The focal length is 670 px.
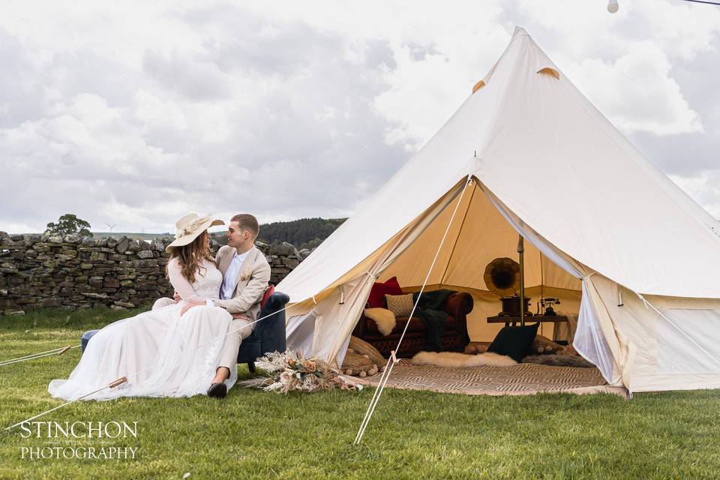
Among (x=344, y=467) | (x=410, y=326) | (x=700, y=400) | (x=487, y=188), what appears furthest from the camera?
(x=410, y=326)

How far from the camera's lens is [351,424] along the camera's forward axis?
3107 millimetres

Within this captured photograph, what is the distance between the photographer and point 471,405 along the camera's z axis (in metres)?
3.61

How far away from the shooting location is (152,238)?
9.37 meters

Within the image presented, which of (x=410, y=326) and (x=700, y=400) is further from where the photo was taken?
(x=410, y=326)

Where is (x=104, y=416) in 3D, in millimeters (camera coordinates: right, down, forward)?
(-1202, 831, 3166)

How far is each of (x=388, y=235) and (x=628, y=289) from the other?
1520mm

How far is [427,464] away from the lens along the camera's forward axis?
2475 millimetres

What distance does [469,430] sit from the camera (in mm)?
3057

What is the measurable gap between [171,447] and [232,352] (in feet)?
4.07

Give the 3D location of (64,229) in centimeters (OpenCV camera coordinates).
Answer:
(-465, -17, 1057)

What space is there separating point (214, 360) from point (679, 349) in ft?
9.19

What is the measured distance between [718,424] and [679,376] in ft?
3.08

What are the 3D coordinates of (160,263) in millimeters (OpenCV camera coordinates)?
(-2696, 320, 9109)

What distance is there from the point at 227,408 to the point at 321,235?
27.5ft

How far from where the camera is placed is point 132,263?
897 centimetres

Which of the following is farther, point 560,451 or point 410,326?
point 410,326

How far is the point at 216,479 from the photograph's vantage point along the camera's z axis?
2.30 m

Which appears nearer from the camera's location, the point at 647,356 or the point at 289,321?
the point at 647,356

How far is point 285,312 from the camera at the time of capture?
181 inches

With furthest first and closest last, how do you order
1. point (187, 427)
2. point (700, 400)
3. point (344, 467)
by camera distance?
point (700, 400)
point (187, 427)
point (344, 467)

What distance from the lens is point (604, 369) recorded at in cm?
405

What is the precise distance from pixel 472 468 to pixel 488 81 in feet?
12.8
